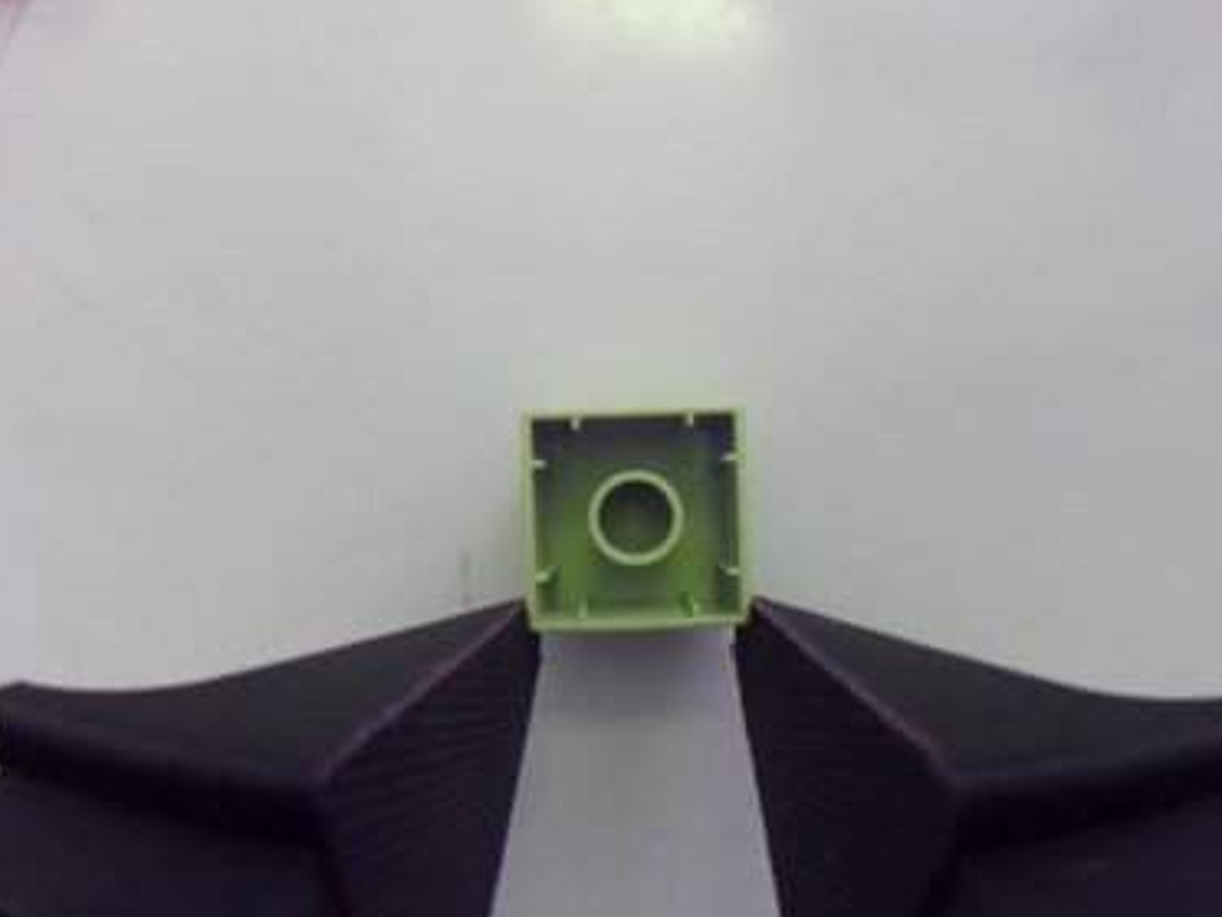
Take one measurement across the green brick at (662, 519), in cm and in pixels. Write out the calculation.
Real size ≈ 3.1 cm
Endpoints: (527, 519), (740, 519)
Apparent size = 740 - 527 = 213 px
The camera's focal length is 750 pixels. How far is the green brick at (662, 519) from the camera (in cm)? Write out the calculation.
Depth = focal length · real size / apparent size = 750 · 3.1 / 213 = 10.9 cm
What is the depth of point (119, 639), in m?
0.118
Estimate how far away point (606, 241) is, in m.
0.130
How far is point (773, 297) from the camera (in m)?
0.130
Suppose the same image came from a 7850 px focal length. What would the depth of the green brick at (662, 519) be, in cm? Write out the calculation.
Depth = focal length · real size / apparent size = 7850 · 3.1 / 213 = 114.2 cm
